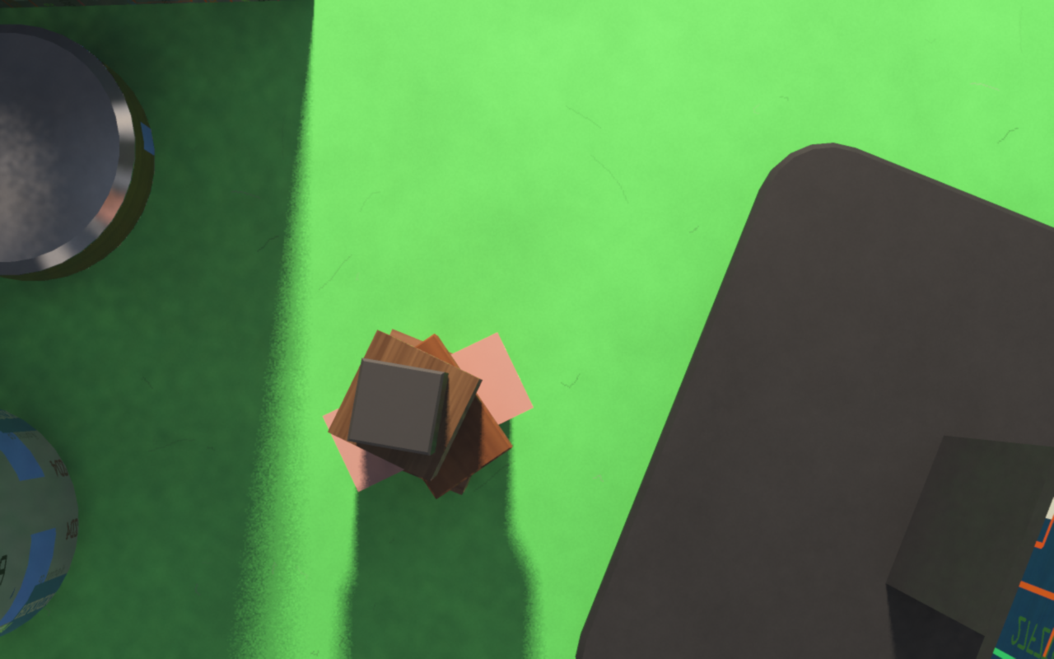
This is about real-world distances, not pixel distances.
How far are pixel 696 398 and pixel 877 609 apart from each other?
0.096 meters

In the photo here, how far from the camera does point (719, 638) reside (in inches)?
20.00

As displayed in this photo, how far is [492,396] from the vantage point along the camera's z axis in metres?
0.447

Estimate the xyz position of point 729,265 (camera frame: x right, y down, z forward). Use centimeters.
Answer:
(7.1, -2.2, 51.6)

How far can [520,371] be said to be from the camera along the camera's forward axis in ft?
1.712

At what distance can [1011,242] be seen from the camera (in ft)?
1.686

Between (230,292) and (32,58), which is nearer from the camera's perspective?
(32,58)

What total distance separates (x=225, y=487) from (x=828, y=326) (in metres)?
0.220

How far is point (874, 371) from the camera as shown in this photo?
1.679ft

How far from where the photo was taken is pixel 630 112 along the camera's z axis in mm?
526

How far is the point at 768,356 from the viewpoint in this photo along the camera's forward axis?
0.512 meters

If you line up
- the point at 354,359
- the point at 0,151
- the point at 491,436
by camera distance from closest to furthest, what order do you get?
1. the point at 491,436
2. the point at 0,151
3. the point at 354,359

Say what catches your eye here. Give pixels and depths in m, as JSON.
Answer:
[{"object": "block", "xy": [398, 407], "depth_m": 0.376}]

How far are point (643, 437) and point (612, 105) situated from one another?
0.391ft

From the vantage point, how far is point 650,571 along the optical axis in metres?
0.509

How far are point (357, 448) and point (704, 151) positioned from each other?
0.562ft

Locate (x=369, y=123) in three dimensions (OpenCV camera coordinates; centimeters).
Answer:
(-5.6, -7.4, 52.6)

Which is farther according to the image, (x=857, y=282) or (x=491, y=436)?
(x=857, y=282)
